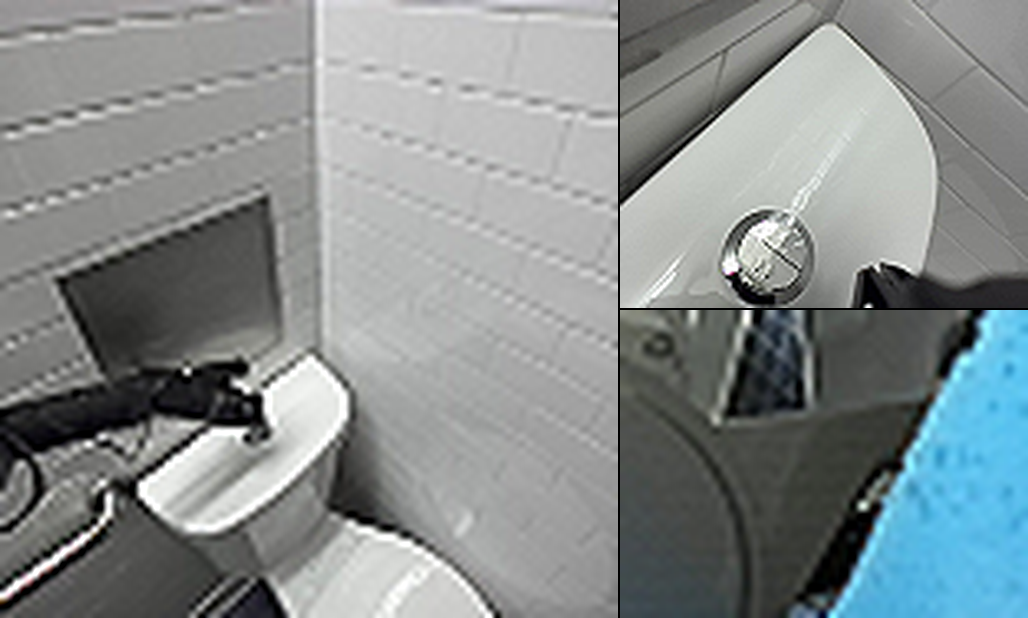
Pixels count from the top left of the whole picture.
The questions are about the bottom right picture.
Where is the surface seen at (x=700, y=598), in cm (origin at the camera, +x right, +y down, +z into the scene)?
(-3.5, 4.0, 20.8)

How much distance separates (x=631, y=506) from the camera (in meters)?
0.198

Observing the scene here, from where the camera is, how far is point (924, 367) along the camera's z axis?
2.081ft

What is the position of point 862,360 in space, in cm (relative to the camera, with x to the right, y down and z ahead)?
(4.2, -10.6, 70.1)

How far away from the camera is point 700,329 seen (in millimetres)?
1292

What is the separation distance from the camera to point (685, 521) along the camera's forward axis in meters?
0.206

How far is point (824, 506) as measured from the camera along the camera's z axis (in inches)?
11.74

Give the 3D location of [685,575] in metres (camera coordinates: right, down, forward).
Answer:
(-0.038, 0.032, 0.206)

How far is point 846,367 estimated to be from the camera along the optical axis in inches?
28.36

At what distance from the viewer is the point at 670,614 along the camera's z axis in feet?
0.669

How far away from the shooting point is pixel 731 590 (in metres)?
0.213

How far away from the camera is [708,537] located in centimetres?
20.9
